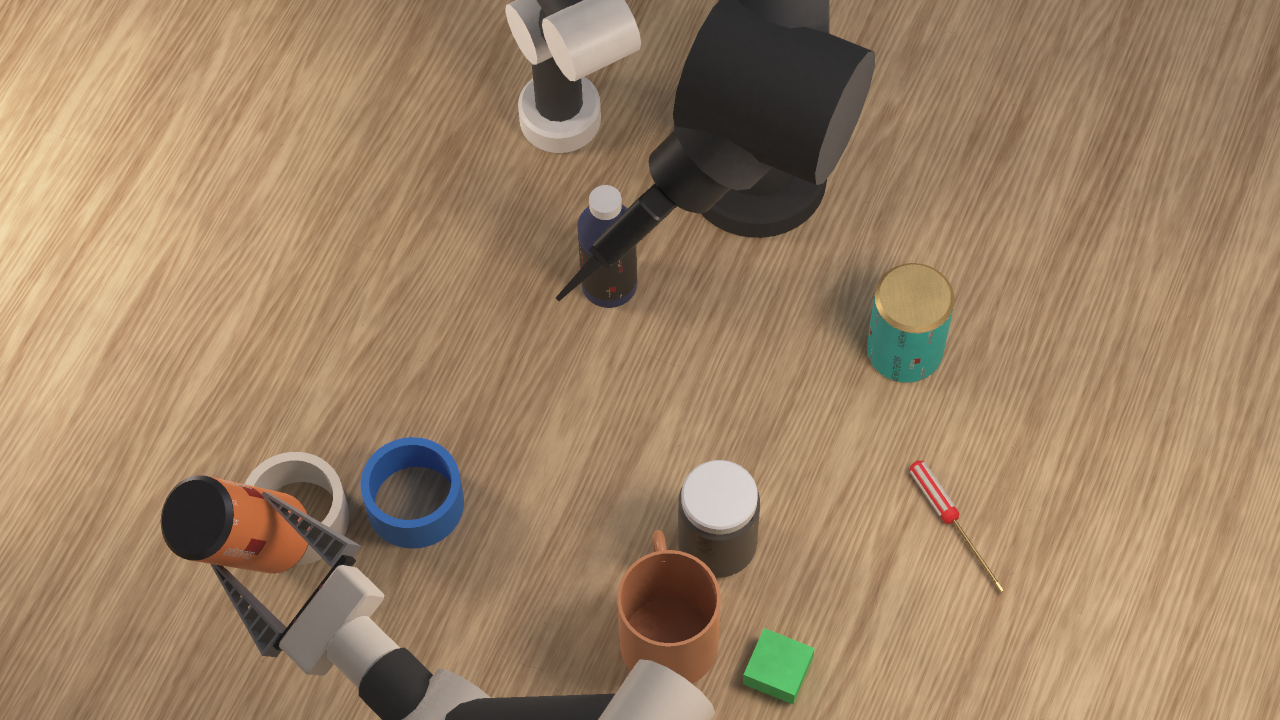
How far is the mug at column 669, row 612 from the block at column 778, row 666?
0.12 meters
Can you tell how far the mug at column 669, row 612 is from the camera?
2.17 meters
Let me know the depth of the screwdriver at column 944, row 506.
2.20 meters
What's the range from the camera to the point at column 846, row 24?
2.47 meters
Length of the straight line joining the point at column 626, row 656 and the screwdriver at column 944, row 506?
0.33 meters
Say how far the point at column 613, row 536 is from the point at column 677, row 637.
0.12 meters
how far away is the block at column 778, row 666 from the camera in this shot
2.12 meters
